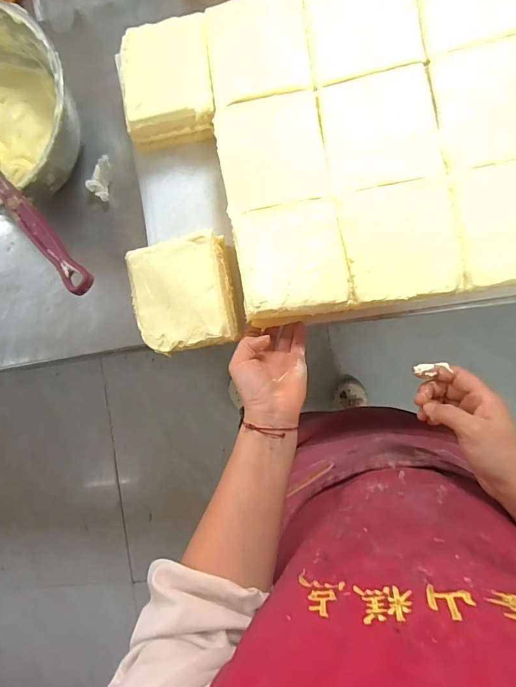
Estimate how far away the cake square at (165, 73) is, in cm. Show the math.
Opposite edges: (168, 18), (167, 146)
Physical size ≈ 15.6 cm
Apparent size = √((168 - 167)² + (146 - 18)²) = 128 px
Focal length ≈ 400 px
Depth = focal length × physical size / apparent size = 400 × 15.6 / 128 = 48.8 cm
